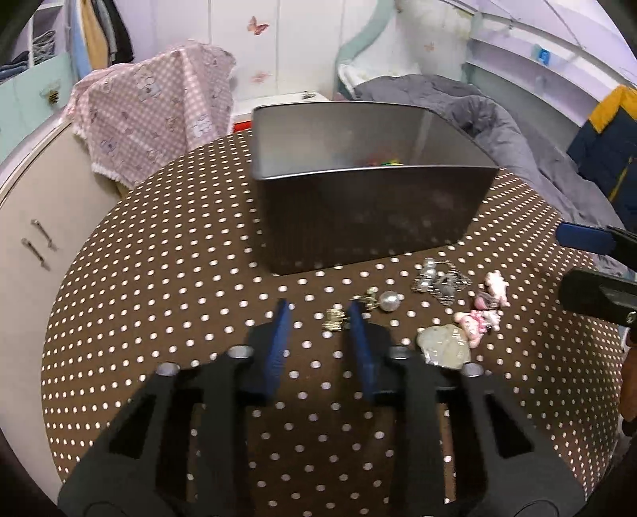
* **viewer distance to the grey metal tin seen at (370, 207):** 12 cm
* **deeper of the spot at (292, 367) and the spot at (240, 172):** the spot at (240, 172)
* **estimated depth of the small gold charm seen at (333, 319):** 13 cm
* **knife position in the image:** knife not visible
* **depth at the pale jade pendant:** 11 cm
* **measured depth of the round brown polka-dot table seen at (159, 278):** 14 cm
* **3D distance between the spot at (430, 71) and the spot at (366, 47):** 58 cm
